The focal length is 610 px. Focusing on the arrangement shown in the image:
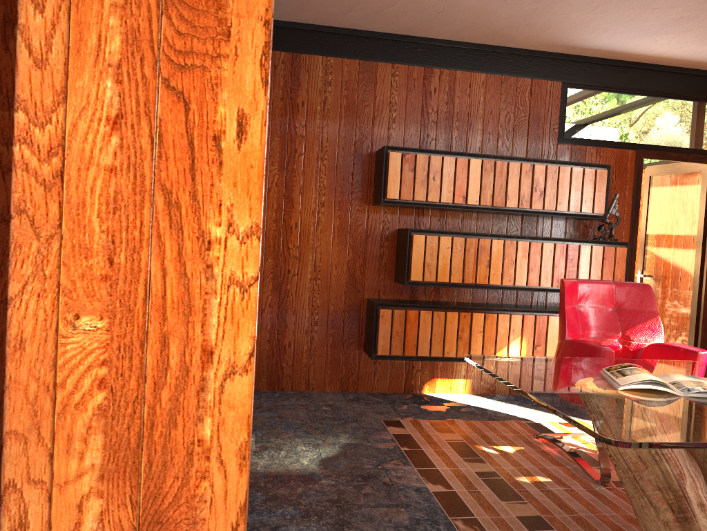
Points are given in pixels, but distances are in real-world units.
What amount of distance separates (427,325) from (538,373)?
6.04 feet

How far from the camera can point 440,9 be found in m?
3.84

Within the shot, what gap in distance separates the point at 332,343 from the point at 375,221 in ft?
3.07

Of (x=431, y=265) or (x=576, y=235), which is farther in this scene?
(x=576, y=235)

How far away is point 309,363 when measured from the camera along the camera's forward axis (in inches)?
173

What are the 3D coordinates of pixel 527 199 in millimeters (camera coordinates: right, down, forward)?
(1212, -458, 4256)

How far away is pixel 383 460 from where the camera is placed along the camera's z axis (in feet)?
10.2

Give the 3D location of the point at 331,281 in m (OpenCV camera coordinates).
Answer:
(-0.16, 0.12, 4.39)

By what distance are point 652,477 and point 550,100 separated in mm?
3217

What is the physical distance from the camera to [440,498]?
2.68 metres

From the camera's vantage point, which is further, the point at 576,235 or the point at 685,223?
the point at 685,223

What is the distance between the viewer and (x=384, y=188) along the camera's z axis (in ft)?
13.5

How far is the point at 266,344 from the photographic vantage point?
14.2 ft

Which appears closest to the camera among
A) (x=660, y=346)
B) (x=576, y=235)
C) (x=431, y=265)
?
(x=660, y=346)

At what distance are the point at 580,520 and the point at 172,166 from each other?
2.38 metres

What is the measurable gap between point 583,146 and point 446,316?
5.66 feet

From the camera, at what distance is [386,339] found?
13.6 feet

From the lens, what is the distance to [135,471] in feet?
2.86

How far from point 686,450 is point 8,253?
2201mm

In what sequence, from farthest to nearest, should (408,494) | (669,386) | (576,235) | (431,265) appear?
(576,235), (431,265), (408,494), (669,386)

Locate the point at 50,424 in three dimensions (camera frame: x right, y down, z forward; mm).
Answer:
(-420, 221, 849)

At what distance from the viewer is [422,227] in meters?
4.47

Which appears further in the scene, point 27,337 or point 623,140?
point 623,140
